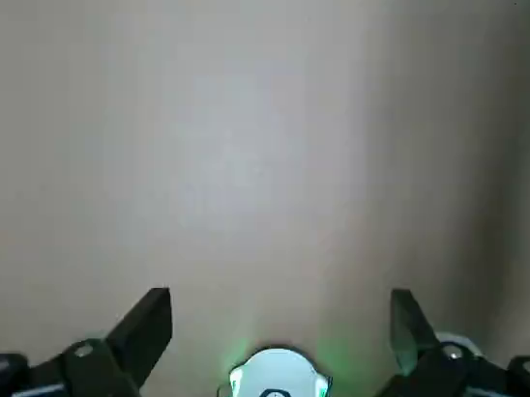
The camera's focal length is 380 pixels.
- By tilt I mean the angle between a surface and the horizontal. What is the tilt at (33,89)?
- 0°
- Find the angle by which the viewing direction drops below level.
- 70°
